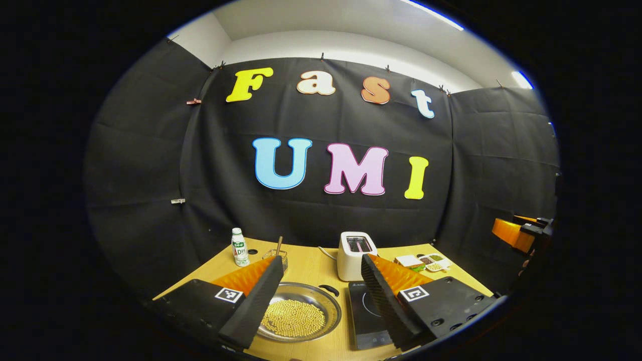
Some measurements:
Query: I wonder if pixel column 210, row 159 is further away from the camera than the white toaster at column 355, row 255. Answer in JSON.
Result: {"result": true}
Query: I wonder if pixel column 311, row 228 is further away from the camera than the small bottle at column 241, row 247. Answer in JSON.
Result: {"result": true}
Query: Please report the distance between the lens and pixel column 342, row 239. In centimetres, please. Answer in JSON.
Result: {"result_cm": 61.7}
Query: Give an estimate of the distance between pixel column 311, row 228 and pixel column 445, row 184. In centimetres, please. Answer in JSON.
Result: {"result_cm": 97.0}
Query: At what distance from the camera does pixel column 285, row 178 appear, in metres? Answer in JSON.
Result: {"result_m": 0.857}
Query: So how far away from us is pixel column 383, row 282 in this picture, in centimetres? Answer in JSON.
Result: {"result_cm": 8.9}
